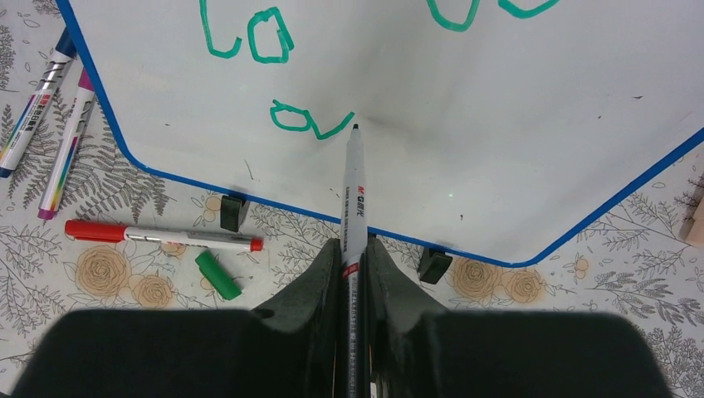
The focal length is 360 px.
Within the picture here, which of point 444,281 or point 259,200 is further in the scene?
point 444,281

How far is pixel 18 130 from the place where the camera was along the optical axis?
25.5 cm

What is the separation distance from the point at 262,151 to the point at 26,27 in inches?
8.50

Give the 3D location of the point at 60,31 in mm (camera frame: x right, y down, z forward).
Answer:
(-219, -127, 264)

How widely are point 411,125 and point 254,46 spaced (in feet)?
0.287

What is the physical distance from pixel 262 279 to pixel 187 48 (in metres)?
0.172

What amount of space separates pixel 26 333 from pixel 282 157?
245mm

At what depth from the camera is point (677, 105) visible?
152 mm

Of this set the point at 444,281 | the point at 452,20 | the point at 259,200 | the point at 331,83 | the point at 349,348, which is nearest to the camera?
the point at 349,348

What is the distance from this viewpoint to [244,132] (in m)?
0.205

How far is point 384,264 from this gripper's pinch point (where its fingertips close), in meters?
0.039

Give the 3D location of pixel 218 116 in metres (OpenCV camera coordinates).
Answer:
(-0.076, -0.048, 0.199)

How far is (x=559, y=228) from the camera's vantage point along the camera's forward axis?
22.1 centimetres

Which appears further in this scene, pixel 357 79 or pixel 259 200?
pixel 259 200

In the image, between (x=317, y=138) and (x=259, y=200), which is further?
(x=259, y=200)

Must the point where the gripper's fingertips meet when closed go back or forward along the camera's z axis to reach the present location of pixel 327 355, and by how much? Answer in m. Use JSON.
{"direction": "back", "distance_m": 0.068}

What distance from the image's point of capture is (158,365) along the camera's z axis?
0.031 meters

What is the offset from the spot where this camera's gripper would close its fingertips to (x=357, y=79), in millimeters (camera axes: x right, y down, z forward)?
(2, -76, 18)

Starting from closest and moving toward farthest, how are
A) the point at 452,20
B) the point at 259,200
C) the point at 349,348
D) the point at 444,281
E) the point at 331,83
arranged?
the point at 349,348 < the point at 452,20 < the point at 331,83 < the point at 259,200 < the point at 444,281

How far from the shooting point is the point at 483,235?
239 millimetres

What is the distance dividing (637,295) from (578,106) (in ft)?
0.738

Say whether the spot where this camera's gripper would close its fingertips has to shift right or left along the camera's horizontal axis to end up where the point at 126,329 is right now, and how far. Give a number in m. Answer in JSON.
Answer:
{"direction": "left", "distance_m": 0.021}

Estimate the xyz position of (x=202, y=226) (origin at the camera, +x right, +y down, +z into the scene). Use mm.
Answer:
(-117, 18, 274)

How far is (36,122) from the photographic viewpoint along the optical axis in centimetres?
25.9

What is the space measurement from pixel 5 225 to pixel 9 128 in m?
0.072

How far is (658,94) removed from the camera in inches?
5.91

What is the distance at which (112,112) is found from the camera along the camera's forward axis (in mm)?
209
